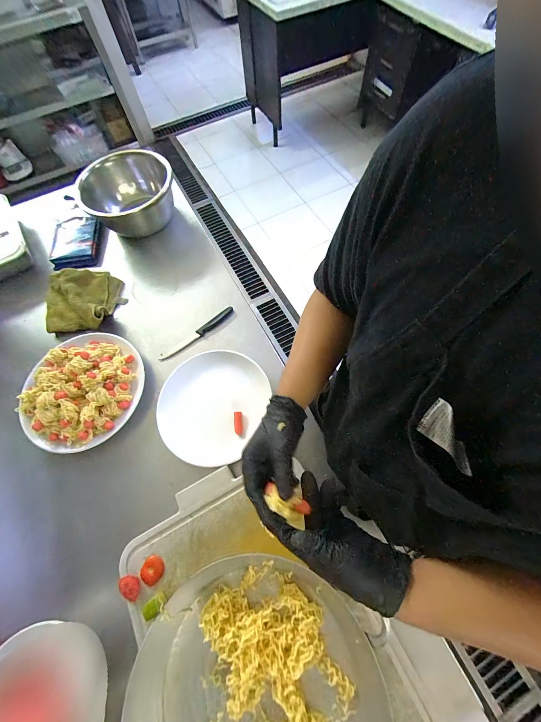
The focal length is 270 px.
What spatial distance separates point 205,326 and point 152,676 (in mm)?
583

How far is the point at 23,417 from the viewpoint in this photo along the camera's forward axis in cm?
55.6

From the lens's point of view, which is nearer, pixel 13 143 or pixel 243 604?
pixel 243 604

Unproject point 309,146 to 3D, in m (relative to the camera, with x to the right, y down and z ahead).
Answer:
(0.336, -1.822, 2.259)

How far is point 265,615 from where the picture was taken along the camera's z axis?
1.263 feet

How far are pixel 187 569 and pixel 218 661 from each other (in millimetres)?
120

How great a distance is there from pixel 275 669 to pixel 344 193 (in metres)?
2.55

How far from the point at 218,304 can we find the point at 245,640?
607 millimetres

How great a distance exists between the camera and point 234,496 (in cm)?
47.2

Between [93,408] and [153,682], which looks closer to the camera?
[153,682]

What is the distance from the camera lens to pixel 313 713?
1.164 ft

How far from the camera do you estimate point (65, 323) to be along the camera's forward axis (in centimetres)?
67.1

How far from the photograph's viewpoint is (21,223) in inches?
33.75

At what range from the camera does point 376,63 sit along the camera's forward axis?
74.14 inches

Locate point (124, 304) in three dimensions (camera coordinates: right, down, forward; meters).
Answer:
(-0.373, -0.146, 0.682)

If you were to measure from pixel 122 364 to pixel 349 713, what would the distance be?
2.193ft

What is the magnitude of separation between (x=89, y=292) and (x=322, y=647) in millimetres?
860

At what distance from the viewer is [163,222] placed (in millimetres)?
782

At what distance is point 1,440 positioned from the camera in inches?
24.76

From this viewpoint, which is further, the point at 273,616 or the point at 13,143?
the point at 13,143

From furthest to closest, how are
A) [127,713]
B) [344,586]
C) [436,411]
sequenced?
[127,713]
[344,586]
[436,411]

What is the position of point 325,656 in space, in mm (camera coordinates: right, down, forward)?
(78, 418, 376)

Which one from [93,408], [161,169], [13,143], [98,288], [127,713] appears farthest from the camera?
[13,143]
